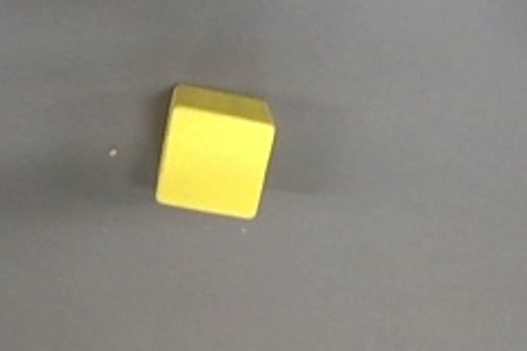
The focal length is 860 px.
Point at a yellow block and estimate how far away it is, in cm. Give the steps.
Pixel: (216, 132)
Edge pixels: (165, 143), (268, 161)
Span in pixels = √((268 − 165)² + (161 − 143)²) = 105 px
Real span ≈ 4.9 cm
Depth = focal length × real span / span in pixels = 860 × 4.9 / 105 = 40.1 cm
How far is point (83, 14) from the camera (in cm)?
42.9
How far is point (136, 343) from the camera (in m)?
0.489
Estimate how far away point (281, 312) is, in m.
0.492
